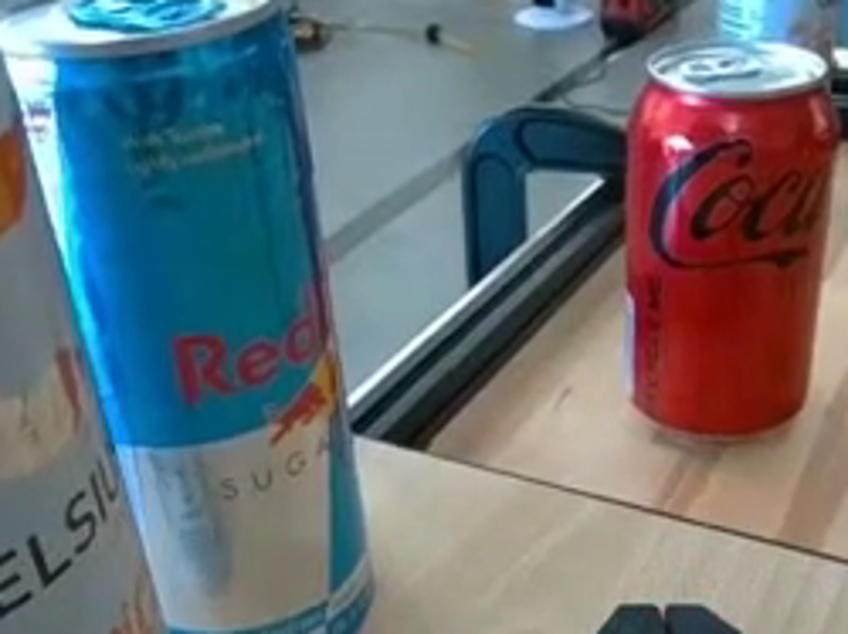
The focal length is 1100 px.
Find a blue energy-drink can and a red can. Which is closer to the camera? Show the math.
Blue energy-drink can: at (147, 49), depth: about 16.3 cm
Red can: at (737, 120), depth: about 32.0 cm
Comparison: 16.3 < 32.0
Closer to the camera: blue energy-drink can
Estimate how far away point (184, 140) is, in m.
0.17
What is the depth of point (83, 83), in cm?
16.1
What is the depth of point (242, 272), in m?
0.18
